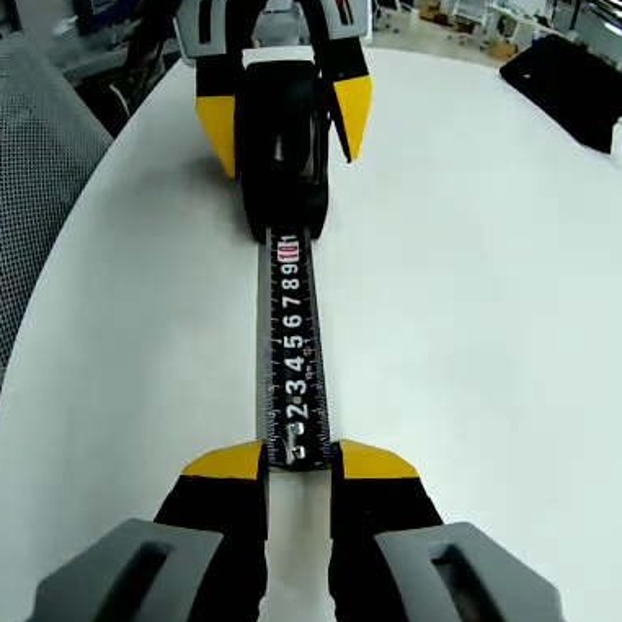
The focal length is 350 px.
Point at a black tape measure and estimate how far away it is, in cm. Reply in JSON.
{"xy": [294, 395], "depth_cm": 12.4}
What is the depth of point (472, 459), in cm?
11.7
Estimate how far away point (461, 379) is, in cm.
14.1
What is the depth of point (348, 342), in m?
0.153
